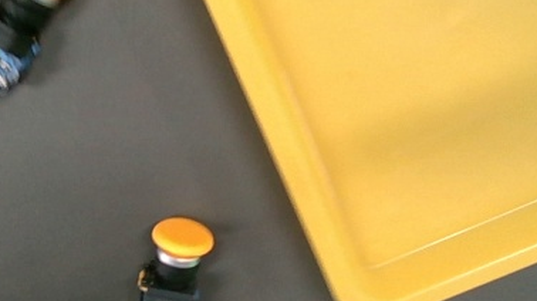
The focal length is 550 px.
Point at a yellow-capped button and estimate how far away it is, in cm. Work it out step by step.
Pixel: (181, 237)
Opposite edges: (152, 238), (213, 238)
Apparent span = 213 - 152 = 61 px
True span ≈ 4.0 cm
Distance = focal length × true span / apparent span = 550 × 4.0 / 61 = 36.1 cm
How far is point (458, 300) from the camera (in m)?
0.40
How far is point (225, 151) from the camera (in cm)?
35.7
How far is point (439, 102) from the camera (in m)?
0.35
